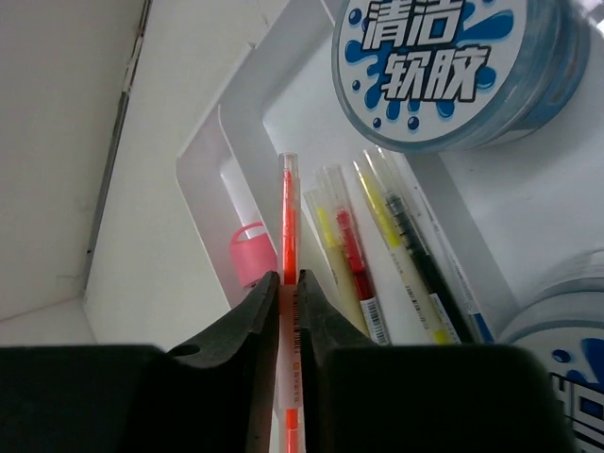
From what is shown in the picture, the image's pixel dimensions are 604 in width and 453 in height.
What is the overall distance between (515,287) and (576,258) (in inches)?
1.10

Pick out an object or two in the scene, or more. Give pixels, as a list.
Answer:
- orange pen [288,212]

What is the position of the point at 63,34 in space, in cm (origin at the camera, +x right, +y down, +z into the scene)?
(-23.4, -19.0, 35.9)

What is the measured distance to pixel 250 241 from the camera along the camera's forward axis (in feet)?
0.823

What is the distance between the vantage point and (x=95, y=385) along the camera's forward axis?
0.031m

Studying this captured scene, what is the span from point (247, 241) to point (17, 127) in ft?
1.161

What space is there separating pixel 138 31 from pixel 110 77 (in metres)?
0.070

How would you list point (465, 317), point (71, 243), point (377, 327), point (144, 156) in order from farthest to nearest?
point (71, 243)
point (144, 156)
point (377, 327)
point (465, 317)

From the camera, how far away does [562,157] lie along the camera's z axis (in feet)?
0.474

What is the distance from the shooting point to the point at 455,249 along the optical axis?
16.2cm

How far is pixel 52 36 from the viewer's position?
355 millimetres

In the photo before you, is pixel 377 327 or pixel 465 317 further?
pixel 377 327

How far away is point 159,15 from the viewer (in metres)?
0.340

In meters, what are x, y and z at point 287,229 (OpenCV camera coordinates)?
(-0.006, 0.000, 0.138)

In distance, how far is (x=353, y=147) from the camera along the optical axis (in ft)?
0.686

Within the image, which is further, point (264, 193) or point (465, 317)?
point (264, 193)

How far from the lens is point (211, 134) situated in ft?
0.854

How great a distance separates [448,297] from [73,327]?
2.998 ft
